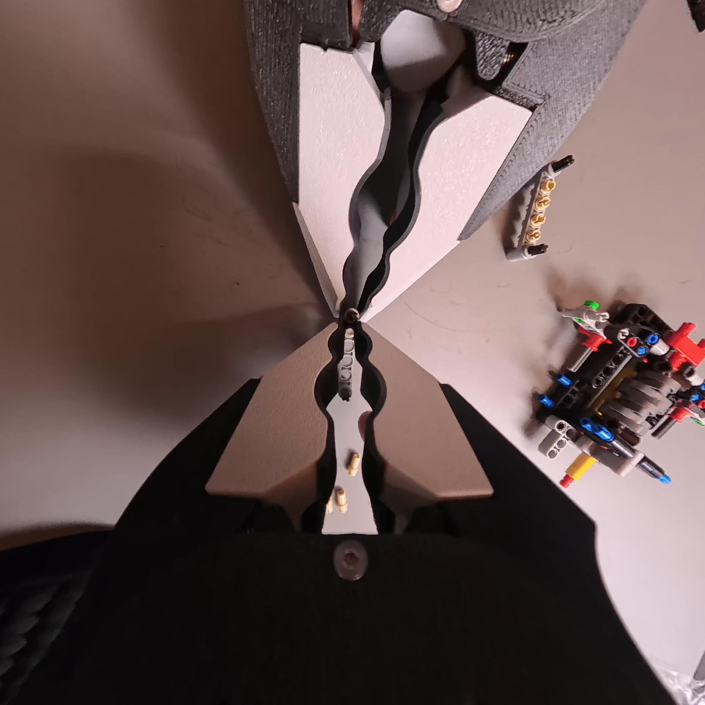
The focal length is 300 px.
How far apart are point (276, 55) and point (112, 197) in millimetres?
115

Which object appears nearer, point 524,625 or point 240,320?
point 524,625

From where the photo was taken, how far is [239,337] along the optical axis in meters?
0.159

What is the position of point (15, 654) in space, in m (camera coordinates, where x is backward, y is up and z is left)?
(-0.156, -0.159, 0.178)

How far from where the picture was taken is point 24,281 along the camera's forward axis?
0.469 feet

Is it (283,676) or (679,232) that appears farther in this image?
(679,232)

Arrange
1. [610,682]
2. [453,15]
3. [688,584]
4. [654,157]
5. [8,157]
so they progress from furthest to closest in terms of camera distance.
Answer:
1. [688,584]
2. [654,157]
3. [8,157]
4. [453,15]
5. [610,682]

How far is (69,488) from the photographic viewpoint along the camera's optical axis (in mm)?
164

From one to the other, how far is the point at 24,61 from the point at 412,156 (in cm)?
17.5

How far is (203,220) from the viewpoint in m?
0.147

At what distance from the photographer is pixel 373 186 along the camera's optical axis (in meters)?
0.153

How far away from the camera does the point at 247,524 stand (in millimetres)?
59

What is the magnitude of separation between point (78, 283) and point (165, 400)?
0.070 meters

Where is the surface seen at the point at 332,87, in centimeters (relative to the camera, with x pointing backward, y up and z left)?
(-8.0, 7.1, 0.5)

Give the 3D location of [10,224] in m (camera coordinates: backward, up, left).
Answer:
(-0.138, 0.060, 0.160)

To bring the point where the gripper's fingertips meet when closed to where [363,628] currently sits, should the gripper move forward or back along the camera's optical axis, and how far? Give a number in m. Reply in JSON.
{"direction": "back", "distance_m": 0.110}

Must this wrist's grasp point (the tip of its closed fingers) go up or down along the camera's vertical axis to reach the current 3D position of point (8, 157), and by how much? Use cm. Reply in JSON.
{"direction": "up", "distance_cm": 7.3}

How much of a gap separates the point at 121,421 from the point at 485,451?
18.1 cm

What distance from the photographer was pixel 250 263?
0.153m

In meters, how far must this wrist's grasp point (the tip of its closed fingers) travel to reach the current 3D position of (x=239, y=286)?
0.063

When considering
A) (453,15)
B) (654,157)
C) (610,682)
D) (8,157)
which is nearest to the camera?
(610,682)

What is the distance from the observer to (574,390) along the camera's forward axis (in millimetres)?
179

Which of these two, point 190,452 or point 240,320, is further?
point 240,320

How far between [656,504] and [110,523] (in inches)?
14.10

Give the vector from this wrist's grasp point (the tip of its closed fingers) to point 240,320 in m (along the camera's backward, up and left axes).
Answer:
(-0.005, 0.003, 0.060)

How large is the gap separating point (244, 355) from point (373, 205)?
0.345 feet

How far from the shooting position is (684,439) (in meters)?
0.203
